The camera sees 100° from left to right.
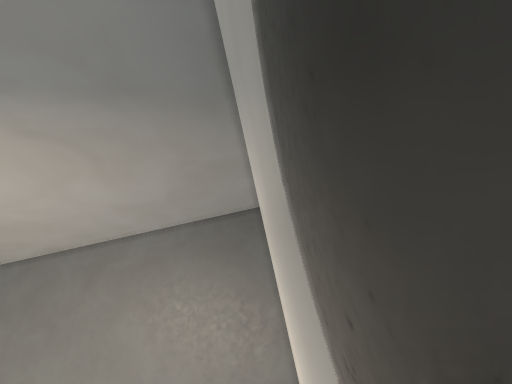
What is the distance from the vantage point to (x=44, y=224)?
4.687 feet

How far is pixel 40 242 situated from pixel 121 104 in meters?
1.56

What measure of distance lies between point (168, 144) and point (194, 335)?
4.104ft

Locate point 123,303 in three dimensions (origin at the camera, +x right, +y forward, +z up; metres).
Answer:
(-0.970, 1.583, -0.816)

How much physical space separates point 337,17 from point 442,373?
292 millimetres

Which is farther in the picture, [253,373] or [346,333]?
[253,373]

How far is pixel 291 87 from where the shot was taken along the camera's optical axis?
1.266 ft

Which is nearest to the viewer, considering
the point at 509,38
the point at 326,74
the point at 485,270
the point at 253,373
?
the point at 509,38

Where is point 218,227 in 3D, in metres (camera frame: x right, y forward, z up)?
(-0.310, 1.785, -0.293)

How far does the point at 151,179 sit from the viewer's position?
1.24 meters

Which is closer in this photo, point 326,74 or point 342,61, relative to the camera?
point 342,61

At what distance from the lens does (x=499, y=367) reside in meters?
0.11

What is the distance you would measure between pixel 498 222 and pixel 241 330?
5.307ft

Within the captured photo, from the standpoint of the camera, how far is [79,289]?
1665mm

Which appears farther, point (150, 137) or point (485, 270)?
point (150, 137)

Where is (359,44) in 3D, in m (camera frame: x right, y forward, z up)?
(0.080, 0.166, 0.114)

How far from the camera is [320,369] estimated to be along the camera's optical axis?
0.075 ft

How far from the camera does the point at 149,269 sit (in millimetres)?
1681

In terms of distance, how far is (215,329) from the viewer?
4.736ft

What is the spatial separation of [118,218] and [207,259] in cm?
70.5

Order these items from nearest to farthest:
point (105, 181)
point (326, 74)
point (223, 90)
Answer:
1. point (326, 74)
2. point (223, 90)
3. point (105, 181)

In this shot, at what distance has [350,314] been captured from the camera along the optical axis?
0.34m

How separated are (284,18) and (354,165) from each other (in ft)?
0.91
